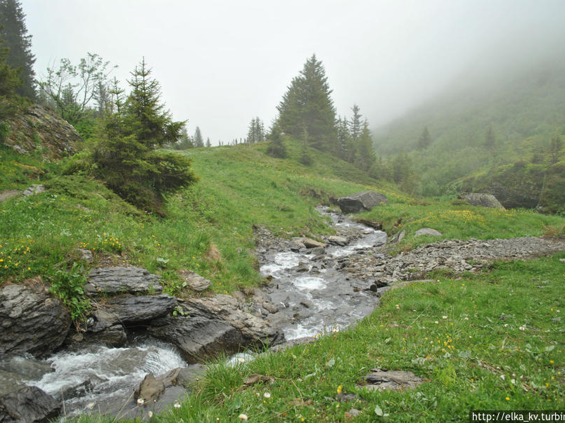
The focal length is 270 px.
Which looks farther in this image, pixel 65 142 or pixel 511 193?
pixel 511 193

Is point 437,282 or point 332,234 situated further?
point 332,234

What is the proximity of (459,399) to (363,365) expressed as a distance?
5.09 feet

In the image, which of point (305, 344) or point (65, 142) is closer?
point (305, 344)

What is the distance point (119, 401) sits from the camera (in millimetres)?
5128

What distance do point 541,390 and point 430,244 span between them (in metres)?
13.1

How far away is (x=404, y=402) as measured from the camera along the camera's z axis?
3625mm

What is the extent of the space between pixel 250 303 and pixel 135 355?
423cm

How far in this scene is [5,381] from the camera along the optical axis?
485 centimetres

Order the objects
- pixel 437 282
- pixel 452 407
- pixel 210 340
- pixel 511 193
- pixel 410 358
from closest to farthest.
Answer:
pixel 452 407
pixel 410 358
pixel 210 340
pixel 437 282
pixel 511 193

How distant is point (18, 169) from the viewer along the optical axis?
1499cm

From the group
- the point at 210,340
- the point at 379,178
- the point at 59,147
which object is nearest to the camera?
the point at 210,340

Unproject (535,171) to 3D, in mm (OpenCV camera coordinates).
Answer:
(38944, -6282, 42331)

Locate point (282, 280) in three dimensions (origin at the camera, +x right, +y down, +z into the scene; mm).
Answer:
(-15, 3356, 13117)

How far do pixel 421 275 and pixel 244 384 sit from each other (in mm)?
10347

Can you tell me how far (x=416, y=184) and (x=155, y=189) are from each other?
208 feet

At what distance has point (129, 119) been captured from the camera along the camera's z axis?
11851 mm

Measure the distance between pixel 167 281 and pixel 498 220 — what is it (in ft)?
76.6

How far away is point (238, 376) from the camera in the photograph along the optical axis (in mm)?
4577

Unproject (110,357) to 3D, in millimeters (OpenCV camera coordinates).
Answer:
(-4108, 3483, 6275)

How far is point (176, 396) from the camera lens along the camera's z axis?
493cm

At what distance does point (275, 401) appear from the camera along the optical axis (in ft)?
12.9

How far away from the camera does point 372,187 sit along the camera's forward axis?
4644 cm
